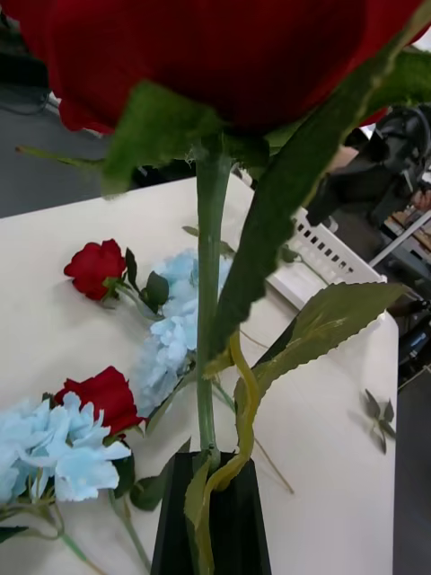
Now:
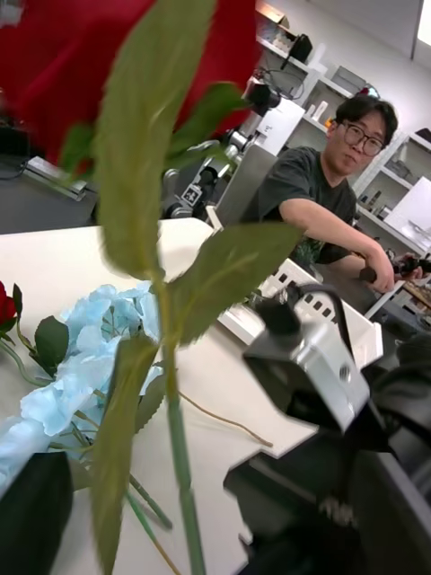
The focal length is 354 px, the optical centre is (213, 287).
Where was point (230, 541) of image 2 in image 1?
[273, 421]
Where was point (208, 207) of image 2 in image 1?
hidden
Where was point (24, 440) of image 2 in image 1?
[177, 351]
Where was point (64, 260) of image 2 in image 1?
[138, 220]
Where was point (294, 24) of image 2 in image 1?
out of view
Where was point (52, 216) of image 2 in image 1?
[77, 154]
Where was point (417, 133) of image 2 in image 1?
out of view
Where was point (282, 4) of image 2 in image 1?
out of view
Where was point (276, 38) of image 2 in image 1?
out of view
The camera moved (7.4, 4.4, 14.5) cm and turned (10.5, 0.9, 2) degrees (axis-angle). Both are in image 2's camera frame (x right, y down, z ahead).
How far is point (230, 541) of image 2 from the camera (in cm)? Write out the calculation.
Match in image 1: (273, 421)
Lens distortion: small
Without the rotation = (273, 421) rotated by (-10.5, -0.9, -2) degrees = (279, 499)
Parallax in x = 279 − 230 = 49 px
Pixels from centre = 279 − 213 = 66 px
Depth = (focal length × move right − pixels from centre × move ahead) / parallax = (354 × 7.4 − 66 × 14.5) / 49 = (2619.6 − 957) / 49 = 1662.6 / 49 = 33.9 cm
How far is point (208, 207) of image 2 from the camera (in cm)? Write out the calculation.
Match in image 1: hidden, so can't triangulate
Estimated depth ≈ 141.4 cm
